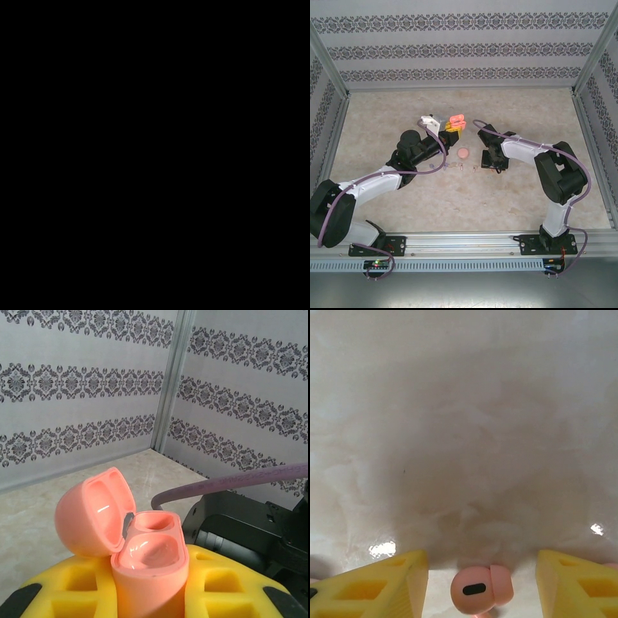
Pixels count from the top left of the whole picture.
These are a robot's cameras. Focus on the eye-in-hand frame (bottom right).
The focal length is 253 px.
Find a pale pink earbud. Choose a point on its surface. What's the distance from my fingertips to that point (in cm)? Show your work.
Where the fingertips would meet: at (482, 562), depth ≈ 9.3 cm
Pale pink earbud: at (479, 589), depth ≈ 8.4 cm
Ahead = object depth - fingertip depth = 8.4 - 9.3 = -0.9 cm
Right of the fingertips ≈ -0.1 cm
Down from the fingertips ≈ 0.6 cm
Straight-line distance = sqrt(ahead^2 + right^2 + down^2) = sqrt((-0.9)^2 + (-0.1)^2 + 0.6^2) = 1.1 cm
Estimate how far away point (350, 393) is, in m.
0.080
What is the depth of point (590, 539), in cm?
8.9
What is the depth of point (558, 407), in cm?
7.7
